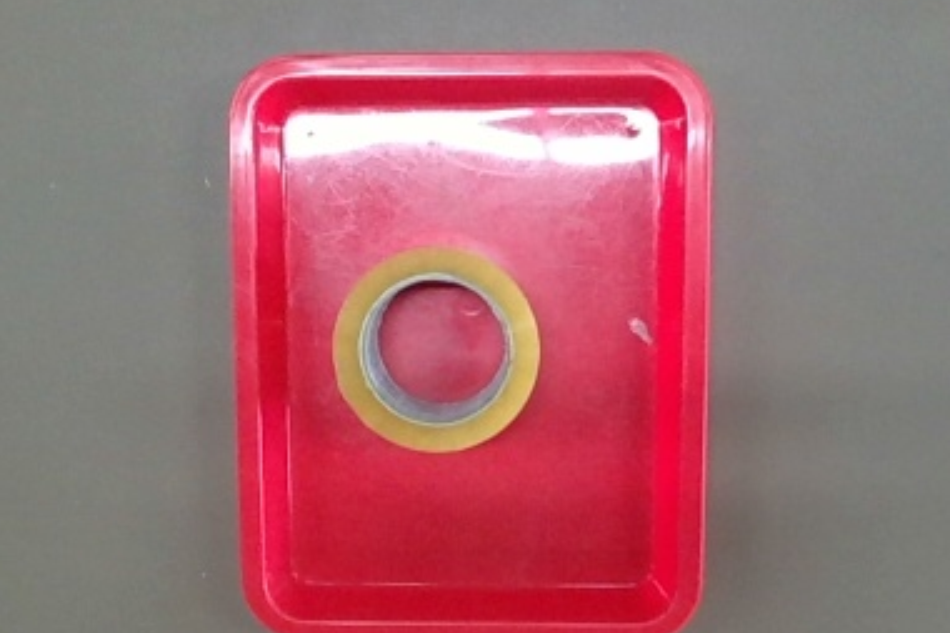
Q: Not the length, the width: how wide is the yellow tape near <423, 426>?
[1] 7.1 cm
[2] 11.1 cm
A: [2]
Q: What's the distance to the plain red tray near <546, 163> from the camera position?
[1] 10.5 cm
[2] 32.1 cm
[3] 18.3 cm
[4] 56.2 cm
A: [4]
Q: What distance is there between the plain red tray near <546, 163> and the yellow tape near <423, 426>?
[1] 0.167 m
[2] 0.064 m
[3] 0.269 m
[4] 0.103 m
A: [1]
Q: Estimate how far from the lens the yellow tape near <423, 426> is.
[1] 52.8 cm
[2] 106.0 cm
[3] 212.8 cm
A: [1]
